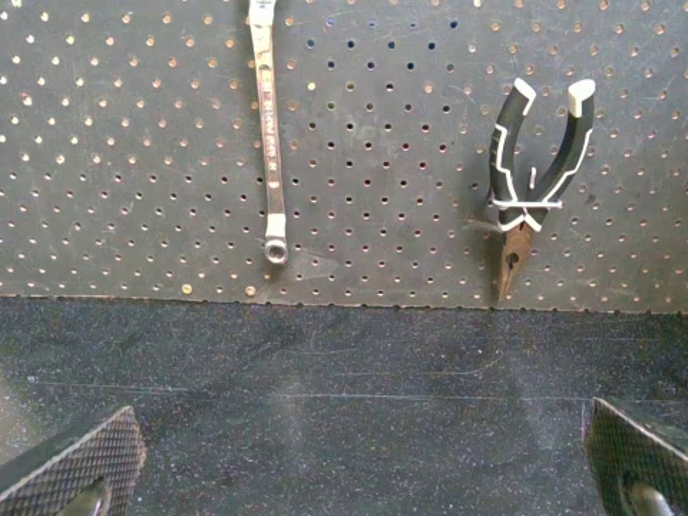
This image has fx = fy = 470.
the silver wrench seen at column 268, row 129 from gripper fingertips:
25.0 cm.
